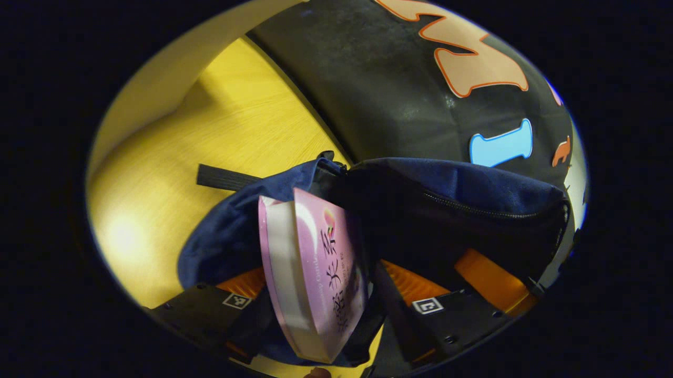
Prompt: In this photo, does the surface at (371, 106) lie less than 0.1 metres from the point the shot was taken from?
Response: no

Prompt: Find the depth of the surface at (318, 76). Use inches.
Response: 11.6 inches

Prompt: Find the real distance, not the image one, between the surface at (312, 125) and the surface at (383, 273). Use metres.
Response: 0.362 metres

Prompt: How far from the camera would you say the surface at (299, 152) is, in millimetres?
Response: 296 millimetres

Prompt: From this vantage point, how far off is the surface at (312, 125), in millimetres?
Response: 360 millimetres

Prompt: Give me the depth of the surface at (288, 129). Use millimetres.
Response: 281 millimetres

